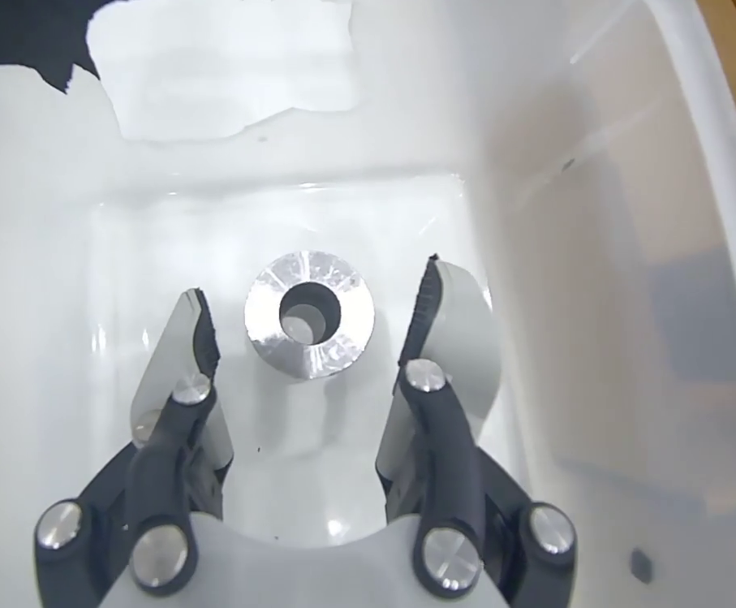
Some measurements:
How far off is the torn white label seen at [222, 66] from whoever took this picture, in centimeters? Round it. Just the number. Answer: 10
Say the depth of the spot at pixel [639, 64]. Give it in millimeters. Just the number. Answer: 101
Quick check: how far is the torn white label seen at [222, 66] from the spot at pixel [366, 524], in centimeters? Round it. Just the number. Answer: 17
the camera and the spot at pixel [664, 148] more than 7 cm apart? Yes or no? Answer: Yes
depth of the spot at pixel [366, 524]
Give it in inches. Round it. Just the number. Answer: 6
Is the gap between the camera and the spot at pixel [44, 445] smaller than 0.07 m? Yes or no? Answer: No
